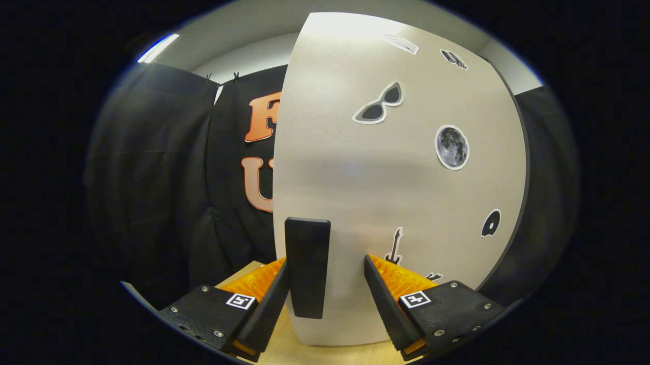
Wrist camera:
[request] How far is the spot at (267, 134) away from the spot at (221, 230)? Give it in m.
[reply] 0.771 m
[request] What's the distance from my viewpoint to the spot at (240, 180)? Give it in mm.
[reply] 932 mm
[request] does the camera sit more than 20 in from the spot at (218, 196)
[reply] yes
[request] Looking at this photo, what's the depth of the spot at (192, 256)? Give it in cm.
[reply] 74.0 cm
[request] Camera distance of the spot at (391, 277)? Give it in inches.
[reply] 3.8 in
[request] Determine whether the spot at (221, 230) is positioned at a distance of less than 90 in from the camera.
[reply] yes
